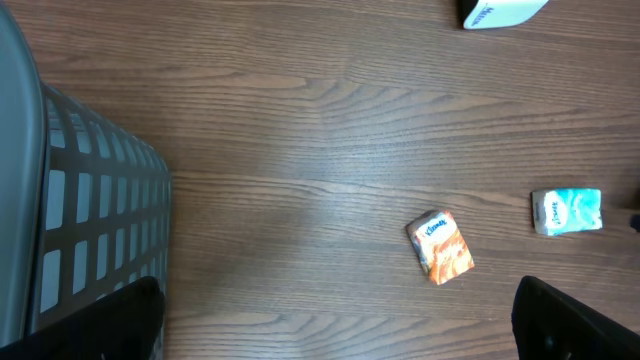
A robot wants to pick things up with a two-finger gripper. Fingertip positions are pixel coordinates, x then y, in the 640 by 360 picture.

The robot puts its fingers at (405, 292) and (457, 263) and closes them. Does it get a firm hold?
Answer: No

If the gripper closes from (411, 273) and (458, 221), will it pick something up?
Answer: Yes

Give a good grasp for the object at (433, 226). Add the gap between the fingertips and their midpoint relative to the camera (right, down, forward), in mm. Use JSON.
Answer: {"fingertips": [[402, 259], [468, 231]], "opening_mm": 90, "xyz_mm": [141, 79, 398]}

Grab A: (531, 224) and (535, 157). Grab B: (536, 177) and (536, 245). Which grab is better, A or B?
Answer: B

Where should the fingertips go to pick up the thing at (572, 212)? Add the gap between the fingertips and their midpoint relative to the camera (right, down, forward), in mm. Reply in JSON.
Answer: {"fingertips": [[550, 176], [561, 240]], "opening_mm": 83, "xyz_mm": [301, 35, 412]}

